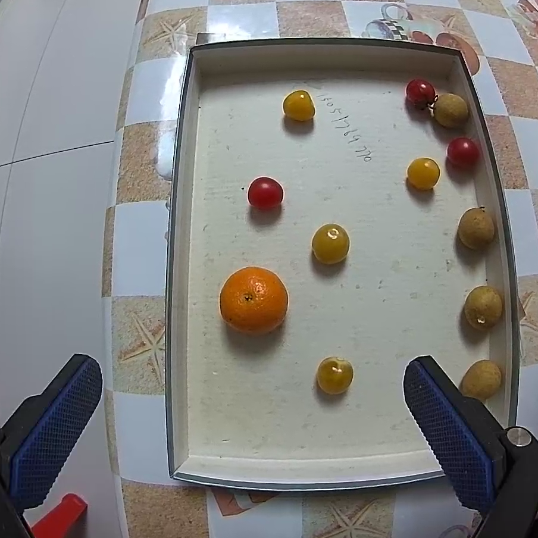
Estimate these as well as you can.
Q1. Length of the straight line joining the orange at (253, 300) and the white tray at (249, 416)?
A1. 7.9 cm

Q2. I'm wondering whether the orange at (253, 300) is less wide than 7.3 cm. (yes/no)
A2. Yes

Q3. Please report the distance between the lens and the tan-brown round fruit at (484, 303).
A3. 19.1 cm

